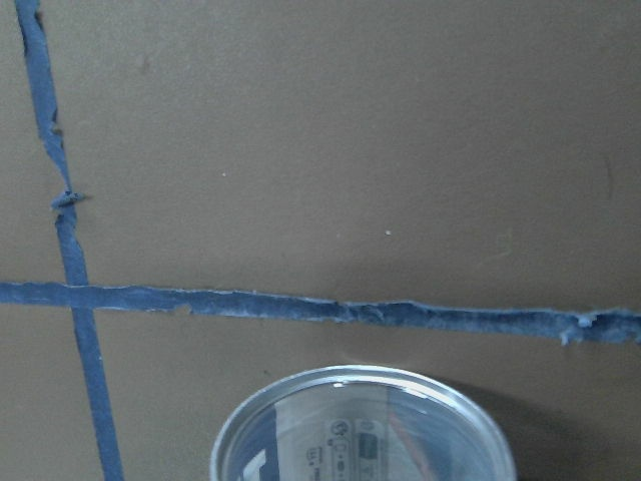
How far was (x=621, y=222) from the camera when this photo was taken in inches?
4.90

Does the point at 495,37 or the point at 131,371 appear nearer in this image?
the point at 495,37

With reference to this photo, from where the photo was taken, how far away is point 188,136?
0.151 meters

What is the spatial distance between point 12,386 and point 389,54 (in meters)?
0.202

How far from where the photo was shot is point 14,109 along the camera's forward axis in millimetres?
166

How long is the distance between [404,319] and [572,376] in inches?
2.02

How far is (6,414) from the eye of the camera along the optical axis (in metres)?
0.205

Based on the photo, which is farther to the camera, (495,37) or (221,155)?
(221,155)

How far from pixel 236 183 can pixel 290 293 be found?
4.0 cm

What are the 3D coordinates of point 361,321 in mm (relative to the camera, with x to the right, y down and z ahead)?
(13, 25, 150)

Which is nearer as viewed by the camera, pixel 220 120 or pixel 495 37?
pixel 495 37

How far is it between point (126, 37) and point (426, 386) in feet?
0.477

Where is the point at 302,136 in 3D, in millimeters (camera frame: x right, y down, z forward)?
(-5, -32, 141)

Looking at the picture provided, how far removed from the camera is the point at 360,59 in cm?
13.2

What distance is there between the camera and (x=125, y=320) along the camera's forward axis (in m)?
0.175

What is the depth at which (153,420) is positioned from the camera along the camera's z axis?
0.183 meters

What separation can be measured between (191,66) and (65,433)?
0.162 metres

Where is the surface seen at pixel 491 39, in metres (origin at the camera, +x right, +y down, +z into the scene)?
(0.045, -0.053, 0.122)

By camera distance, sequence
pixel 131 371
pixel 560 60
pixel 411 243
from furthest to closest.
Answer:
pixel 131 371, pixel 411 243, pixel 560 60

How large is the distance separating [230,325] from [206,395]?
3.2 centimetres

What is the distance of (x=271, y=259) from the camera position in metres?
0.153

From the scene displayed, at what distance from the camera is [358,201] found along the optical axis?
0.464ft

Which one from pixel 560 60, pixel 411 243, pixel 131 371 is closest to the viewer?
pixel 560 60
